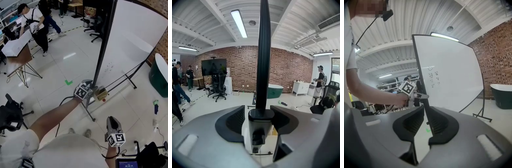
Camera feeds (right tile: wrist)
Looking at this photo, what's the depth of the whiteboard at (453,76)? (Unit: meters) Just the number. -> 0.443
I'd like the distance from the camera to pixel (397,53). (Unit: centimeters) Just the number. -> 190.8
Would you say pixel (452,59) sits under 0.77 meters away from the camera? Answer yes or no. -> yes
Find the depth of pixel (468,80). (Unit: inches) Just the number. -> 20.5
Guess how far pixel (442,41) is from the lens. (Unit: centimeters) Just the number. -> 44.1
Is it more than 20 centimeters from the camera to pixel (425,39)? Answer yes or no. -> yes
